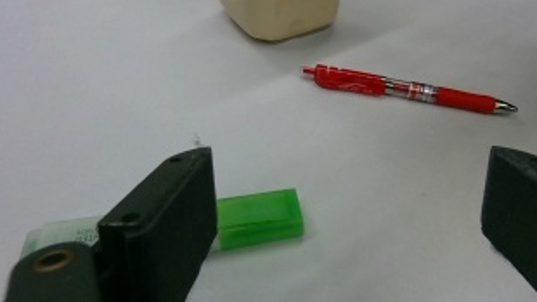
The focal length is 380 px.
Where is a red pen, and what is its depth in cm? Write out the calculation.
Pixel: (336, 78)
Endpoints: (306, 73), (516, 110)
Span in the image = √((516 − 306)² + (110 − 73)²) = 213 px
True span ≈ 14.5 cm
Distance from the camera = focal length × true span / span in the image = 380 × 14.5 / 213 = 25.9 cm
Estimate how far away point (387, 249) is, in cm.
18.3
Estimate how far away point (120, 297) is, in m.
0.065
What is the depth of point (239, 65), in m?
0.278
